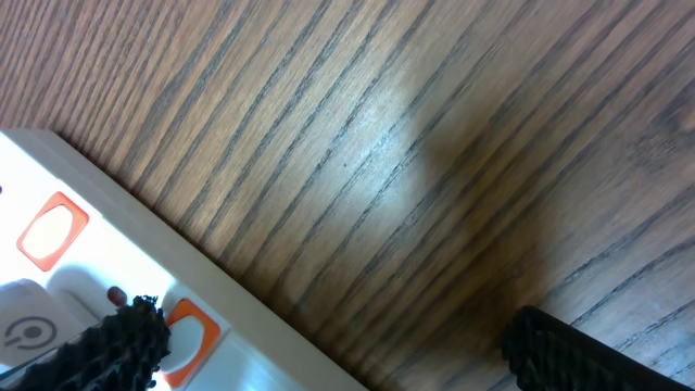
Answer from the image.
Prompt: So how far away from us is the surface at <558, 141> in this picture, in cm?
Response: 9.0 cm

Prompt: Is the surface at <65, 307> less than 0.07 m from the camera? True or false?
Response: false

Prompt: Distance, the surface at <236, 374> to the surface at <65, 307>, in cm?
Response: 4.9 cm

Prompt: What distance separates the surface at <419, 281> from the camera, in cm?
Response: 10.5 cm

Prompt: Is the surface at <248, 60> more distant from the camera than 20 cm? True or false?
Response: false

